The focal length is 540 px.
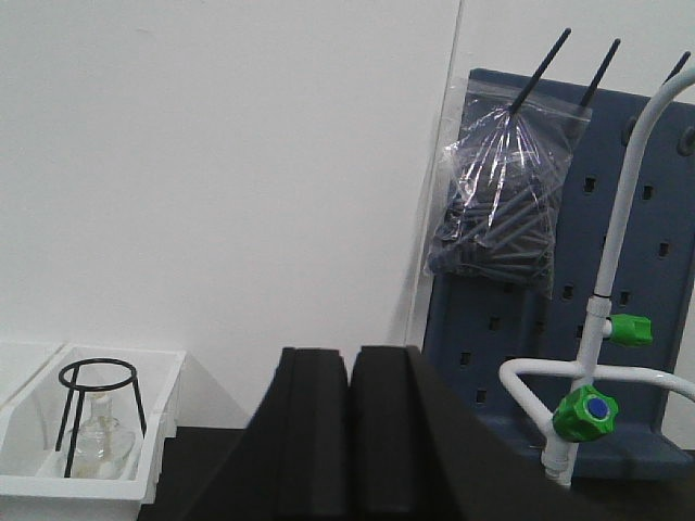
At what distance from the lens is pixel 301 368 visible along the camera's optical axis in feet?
0.337

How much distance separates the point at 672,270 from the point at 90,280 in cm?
83.7

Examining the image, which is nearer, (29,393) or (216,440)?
(29,393)

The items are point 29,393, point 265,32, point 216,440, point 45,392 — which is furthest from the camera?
point 216,440

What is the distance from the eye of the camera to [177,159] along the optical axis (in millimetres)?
709

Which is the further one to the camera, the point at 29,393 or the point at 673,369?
the point at 673,369

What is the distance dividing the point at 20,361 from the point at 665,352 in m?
0.932

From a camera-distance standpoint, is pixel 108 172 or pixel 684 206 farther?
pixel 684 206

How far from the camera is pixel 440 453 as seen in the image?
76 millimetres

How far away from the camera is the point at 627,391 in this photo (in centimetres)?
84.2

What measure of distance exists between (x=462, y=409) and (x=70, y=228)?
0.724 metres

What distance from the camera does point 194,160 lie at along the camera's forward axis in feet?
2.335

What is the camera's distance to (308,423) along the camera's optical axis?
0.283 ft

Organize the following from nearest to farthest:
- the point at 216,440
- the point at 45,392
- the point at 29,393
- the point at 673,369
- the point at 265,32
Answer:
the point at 29,393 < the point at 45,392 < the point at 265,32 < the point at 216,440 < the point at 673,369

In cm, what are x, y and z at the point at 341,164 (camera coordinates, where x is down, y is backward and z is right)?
(-11.0, -74.2, -0.6)

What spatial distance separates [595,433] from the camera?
1.505 ft

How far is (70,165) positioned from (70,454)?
13.77 inches

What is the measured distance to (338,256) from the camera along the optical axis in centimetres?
76.6

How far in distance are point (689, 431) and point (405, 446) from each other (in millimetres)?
1017

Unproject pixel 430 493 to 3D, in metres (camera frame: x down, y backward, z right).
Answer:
(0.034, -0.074, 0.012)

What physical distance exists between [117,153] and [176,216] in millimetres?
107

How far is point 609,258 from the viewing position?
0.640m

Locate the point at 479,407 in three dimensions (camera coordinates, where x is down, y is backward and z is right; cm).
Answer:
(24.7, -81.0, 20.1)
